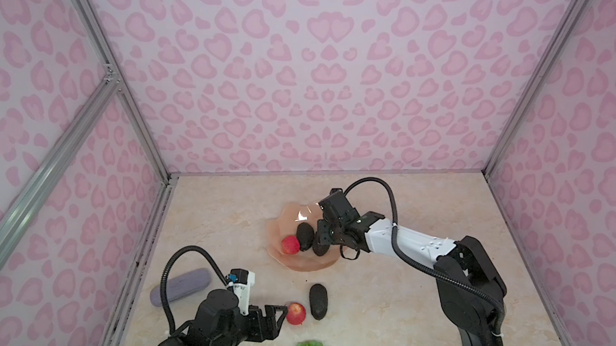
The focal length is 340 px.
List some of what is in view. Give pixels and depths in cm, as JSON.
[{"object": "dark fake avocado long", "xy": [305, 233], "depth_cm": 102.5}, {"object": "aluminium corner frame post", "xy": [150, 138], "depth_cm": 113.2}]
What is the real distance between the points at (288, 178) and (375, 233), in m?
0.613
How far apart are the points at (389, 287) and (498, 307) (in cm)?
40.6
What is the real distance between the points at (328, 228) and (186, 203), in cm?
55.6
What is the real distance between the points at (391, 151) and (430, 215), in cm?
26.5
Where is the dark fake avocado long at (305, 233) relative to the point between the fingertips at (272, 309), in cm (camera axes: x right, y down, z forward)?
7.5, -15.2, 24.4
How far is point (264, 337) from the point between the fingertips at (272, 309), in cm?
10.7
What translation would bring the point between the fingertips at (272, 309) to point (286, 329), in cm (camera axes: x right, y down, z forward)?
2.7, 8.3, 9.6
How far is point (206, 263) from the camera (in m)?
0.667
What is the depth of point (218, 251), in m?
1.035
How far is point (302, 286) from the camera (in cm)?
95.1
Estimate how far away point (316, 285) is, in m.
0.919
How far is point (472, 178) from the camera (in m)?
1.227
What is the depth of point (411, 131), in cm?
113.7
